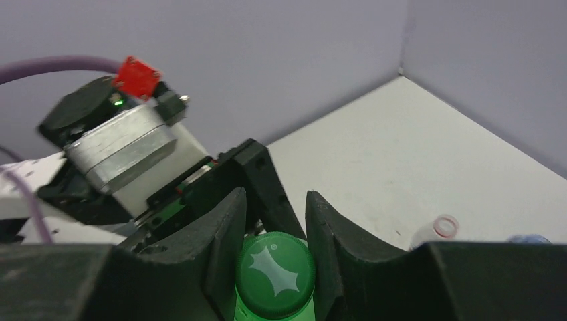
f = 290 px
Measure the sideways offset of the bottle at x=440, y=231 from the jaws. Right by 23.6 cm.
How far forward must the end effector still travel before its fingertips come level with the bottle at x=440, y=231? 10.9 cm.
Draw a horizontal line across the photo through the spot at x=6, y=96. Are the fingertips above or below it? Below.
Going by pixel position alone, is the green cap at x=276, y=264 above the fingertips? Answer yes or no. No.
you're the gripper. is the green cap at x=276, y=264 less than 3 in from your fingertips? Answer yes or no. Yes.
